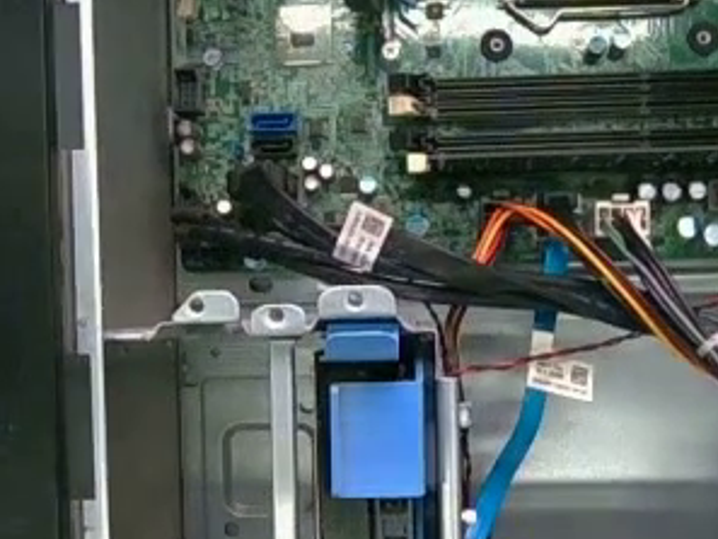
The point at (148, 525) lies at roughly 31.8 cm from the camera.
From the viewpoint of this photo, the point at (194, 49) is 36.6 cm away.
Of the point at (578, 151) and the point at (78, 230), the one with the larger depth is the point at (578, 151).
